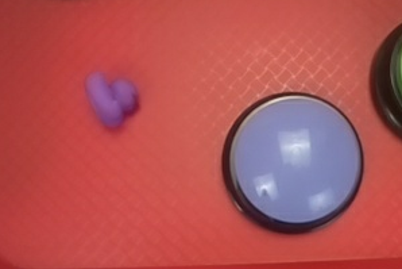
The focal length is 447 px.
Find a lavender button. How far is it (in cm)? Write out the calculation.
Pixel: (293, 158)
Opposite edges: (227, 163), (362, 163)
Apparent span = 362 - 227 = 135 px
Real span ≈ 7.8 cm
Depth = focal length * real span / apparent span = 447 * 7.8 / 135 = 25.8 cm
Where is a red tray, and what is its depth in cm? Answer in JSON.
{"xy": [262, 268], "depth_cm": 27.9}
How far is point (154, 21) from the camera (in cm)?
28.7
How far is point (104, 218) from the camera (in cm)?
27.9
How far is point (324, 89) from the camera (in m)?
0.289
